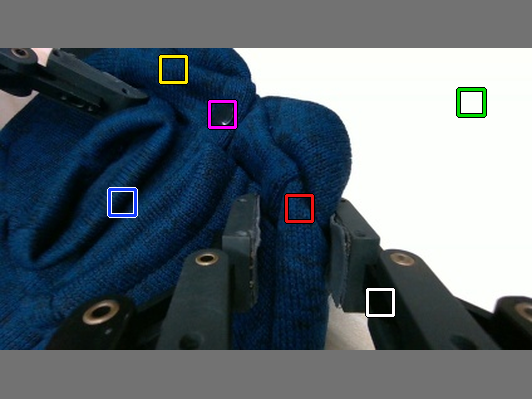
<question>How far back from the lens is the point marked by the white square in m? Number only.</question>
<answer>0.068</answer>
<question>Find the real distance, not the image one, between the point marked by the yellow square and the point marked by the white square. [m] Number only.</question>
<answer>0.107</answer>
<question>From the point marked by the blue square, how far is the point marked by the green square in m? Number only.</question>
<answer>0.172</answer>
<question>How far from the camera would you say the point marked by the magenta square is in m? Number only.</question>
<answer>0.104</answer>
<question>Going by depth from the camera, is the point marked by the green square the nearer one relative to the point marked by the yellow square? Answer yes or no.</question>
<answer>No.</answer>
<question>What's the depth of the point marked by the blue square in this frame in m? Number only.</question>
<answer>0.102</answer>
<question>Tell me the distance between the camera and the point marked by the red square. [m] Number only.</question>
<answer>0.085</answer>
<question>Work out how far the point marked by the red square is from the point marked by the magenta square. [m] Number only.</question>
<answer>0.048</answer>
